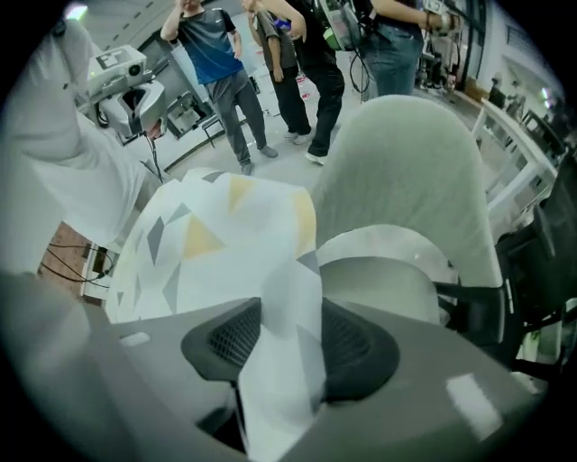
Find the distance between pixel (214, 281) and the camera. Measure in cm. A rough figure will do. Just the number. 13
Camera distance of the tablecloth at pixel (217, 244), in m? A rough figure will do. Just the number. 0.16
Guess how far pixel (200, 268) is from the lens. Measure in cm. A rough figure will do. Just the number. 14
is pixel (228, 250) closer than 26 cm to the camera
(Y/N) Y
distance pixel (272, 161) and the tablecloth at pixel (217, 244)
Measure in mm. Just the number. 1537
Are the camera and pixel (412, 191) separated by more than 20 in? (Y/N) N
